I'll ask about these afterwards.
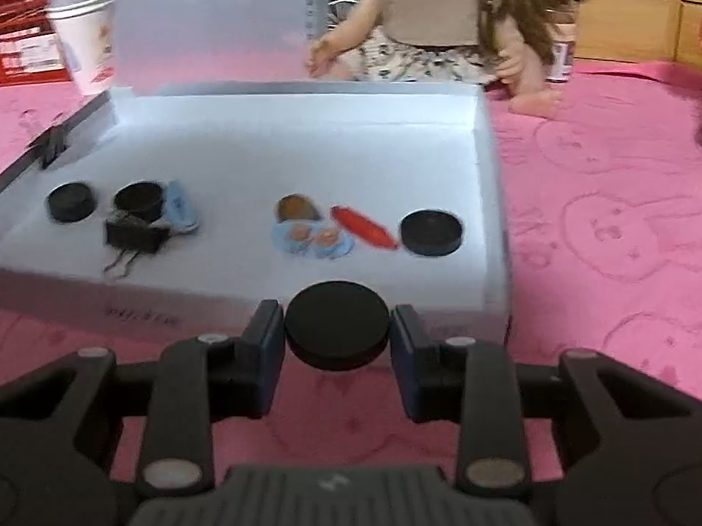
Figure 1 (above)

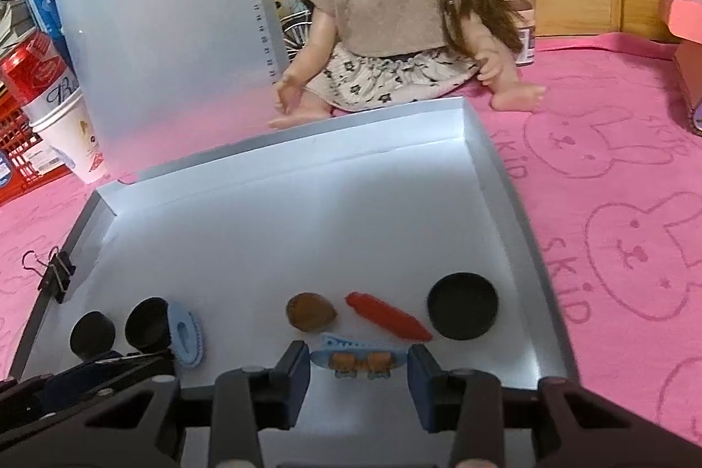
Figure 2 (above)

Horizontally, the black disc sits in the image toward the right.
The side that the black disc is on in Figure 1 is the left.
